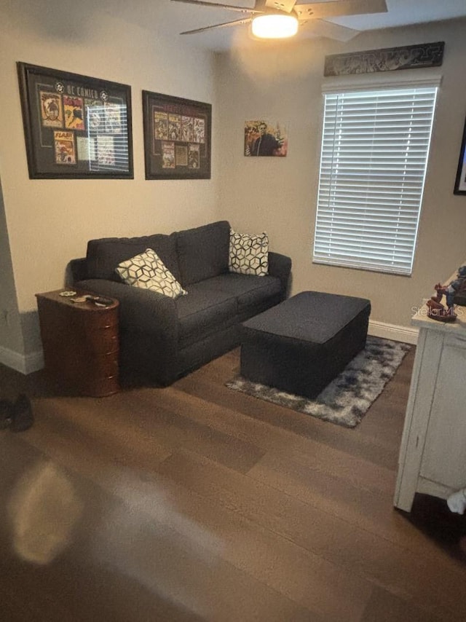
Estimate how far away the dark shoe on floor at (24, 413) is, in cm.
265.6
